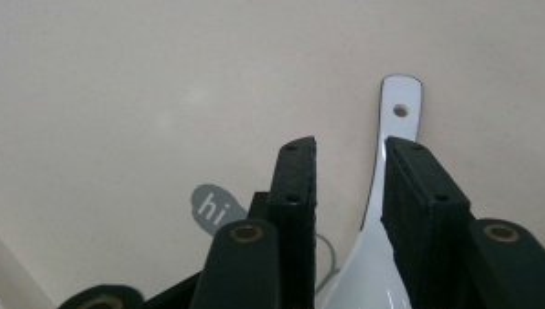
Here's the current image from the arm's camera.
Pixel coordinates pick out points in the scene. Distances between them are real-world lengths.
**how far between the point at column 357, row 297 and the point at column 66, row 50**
183 millimetres

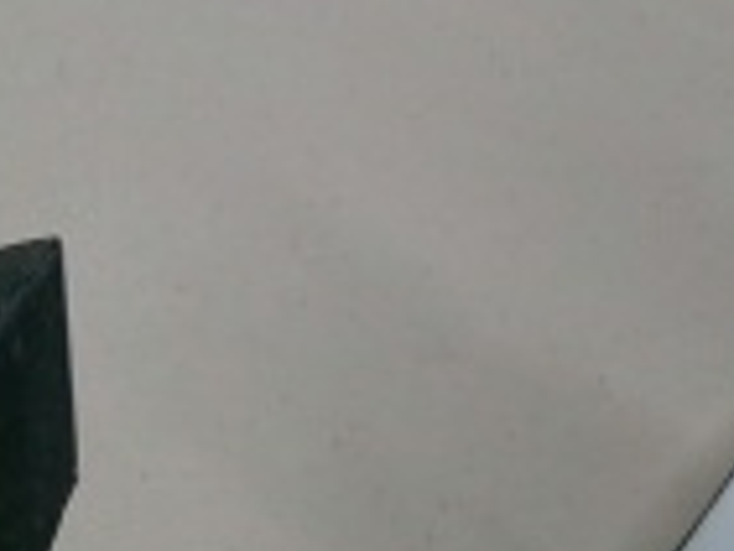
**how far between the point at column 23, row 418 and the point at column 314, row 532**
82 millimetres

